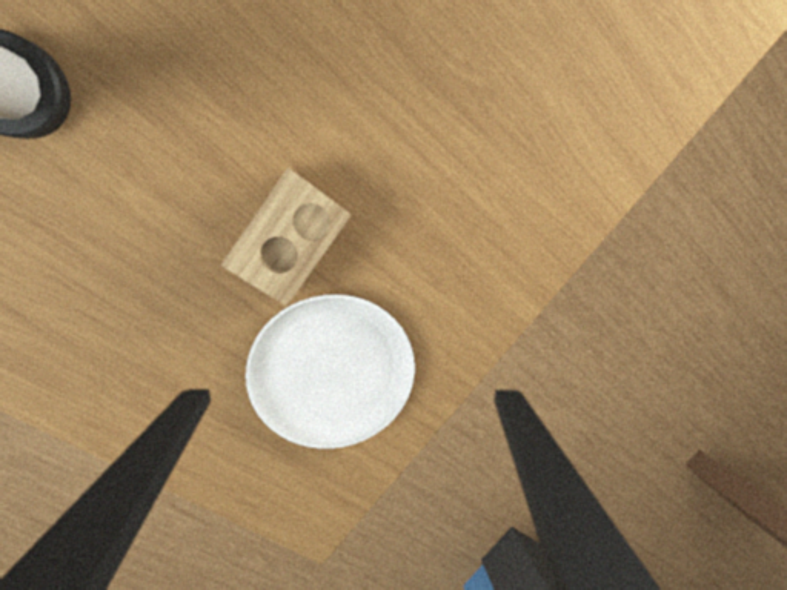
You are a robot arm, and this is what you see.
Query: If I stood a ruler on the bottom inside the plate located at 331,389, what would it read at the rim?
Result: Approximately 1.6 centimetres.
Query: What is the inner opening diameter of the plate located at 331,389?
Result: Approximately 19.5 centimetres.
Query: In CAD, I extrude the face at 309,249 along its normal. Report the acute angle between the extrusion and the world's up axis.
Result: Approximately 1 degree.
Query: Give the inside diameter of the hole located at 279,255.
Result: Approximately 3.7 centimetres.
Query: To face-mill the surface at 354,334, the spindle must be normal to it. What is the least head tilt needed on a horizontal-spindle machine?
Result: Approximately 90 degrees.
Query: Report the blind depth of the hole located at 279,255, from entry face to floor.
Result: Approximately 1.4 centimetres.
